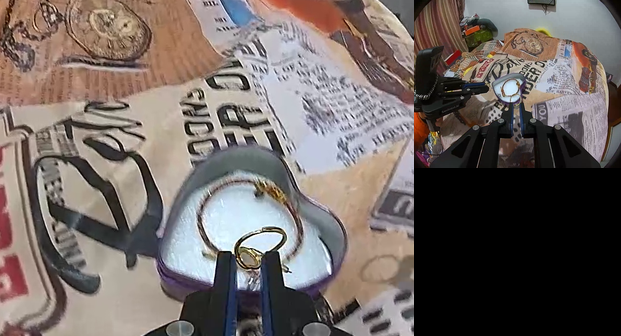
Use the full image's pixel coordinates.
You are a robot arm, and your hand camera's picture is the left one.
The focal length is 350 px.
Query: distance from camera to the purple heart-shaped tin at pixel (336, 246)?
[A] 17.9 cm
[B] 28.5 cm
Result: A
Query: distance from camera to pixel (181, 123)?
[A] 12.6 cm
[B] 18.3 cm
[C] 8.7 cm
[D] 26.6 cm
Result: D
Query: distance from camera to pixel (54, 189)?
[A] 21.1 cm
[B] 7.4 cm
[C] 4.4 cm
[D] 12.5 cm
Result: A
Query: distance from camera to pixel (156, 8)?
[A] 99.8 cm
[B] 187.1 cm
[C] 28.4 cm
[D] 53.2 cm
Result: D
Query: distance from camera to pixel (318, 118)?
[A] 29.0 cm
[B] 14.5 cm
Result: A
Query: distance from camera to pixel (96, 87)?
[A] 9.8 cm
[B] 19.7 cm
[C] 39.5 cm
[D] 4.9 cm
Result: C
